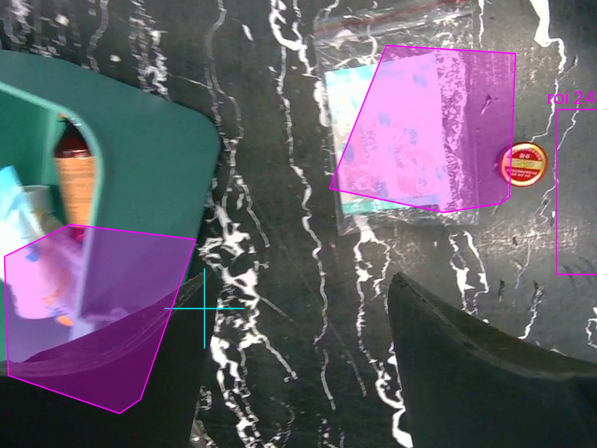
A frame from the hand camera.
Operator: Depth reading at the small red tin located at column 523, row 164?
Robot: It's roughly 22.8 centimeters from the lens.
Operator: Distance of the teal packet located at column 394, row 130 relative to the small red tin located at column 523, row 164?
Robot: Straight line: 7.6 centimeters.
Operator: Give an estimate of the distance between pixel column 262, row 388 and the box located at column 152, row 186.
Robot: ~20.1 centimeters
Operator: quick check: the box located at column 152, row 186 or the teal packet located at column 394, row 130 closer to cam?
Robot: The box, it seems.
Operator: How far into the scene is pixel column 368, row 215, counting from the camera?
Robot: Approximately 26.9 centimeters.
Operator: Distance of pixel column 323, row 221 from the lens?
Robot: It's roughly 27.9 centimeters from the lens.
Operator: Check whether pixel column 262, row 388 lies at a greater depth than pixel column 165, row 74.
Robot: Yes
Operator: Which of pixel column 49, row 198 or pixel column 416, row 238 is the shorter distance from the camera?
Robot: Pixel column 416, row 238, I think.
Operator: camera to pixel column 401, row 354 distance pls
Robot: It's roughly 12.6 centimeters from the lens.
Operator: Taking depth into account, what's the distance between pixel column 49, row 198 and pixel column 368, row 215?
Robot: It's about 24.5 centimeters.
